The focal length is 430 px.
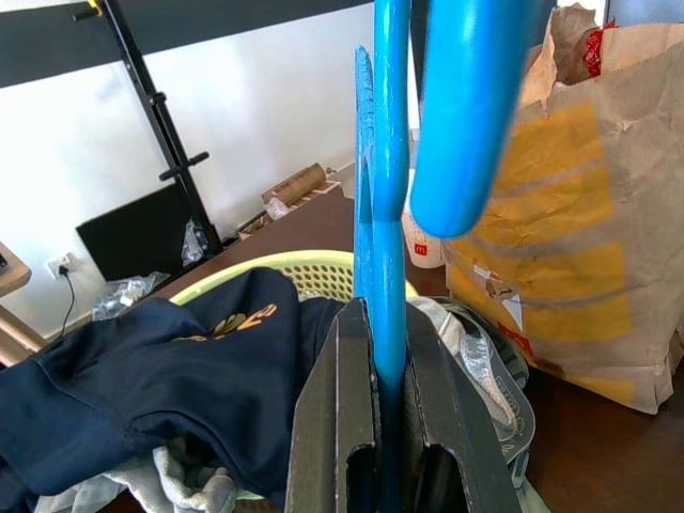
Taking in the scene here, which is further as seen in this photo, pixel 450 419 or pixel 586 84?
pixel 586 84

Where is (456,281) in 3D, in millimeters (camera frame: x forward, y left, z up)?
(385, -101, -28)

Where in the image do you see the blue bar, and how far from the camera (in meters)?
(389, 214), 0.081 meters

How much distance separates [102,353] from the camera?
36.4 cm

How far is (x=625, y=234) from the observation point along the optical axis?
0.257 metres

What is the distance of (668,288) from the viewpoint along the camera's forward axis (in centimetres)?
27.4

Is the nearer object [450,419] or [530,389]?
[450,419]

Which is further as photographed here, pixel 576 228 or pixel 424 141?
pixel 576 228

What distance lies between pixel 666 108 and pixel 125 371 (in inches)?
15.46

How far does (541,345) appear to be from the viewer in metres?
0.327

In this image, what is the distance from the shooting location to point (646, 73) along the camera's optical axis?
244mm

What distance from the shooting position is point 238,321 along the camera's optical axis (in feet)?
1.261

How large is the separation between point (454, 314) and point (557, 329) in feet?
0.300

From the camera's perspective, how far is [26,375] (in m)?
0.322

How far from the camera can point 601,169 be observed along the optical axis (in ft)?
0.807

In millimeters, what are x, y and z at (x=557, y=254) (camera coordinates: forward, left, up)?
(276, -137, -3)

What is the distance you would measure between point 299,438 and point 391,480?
0.020m

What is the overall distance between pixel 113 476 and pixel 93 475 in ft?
0.038
